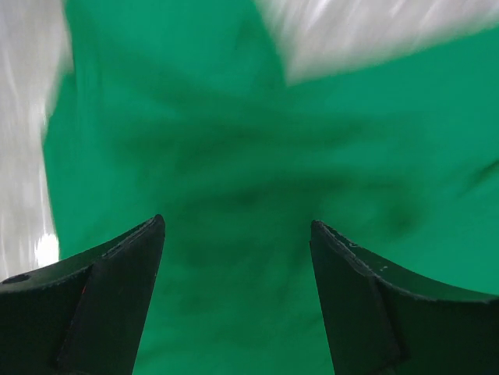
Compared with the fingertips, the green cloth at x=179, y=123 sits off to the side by 1.6in left.
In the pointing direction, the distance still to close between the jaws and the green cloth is 3.1in.
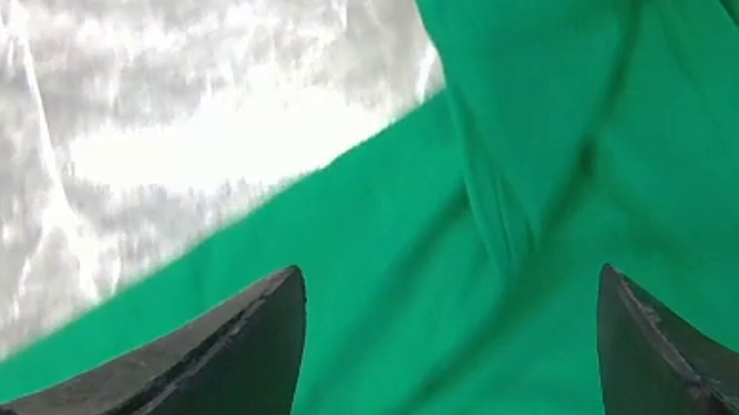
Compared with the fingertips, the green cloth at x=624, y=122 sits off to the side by 2.0in right.
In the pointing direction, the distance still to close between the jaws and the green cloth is 3.4in.
